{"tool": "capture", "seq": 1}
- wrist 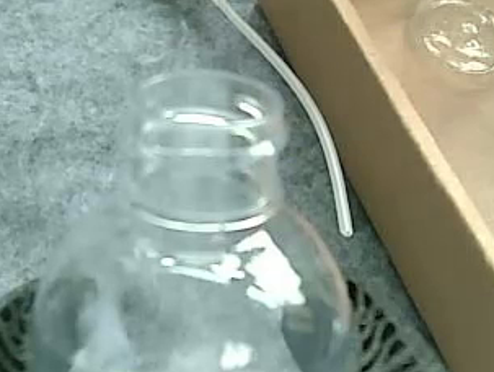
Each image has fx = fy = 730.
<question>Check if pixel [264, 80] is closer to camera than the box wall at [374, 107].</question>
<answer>No</answer>
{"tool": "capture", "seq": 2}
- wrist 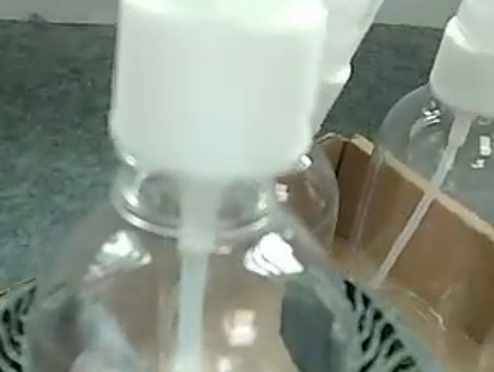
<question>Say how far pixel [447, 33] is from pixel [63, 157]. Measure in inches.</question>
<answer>7.4 inches</answer>
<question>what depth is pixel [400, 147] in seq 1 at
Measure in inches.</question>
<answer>7.4 inches</answer>
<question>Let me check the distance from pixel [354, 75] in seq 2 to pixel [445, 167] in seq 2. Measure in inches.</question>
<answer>7.9 inches</answer>
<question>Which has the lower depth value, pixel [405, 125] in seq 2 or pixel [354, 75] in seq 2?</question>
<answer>Pixel [405, 125] in seq 2</answer>
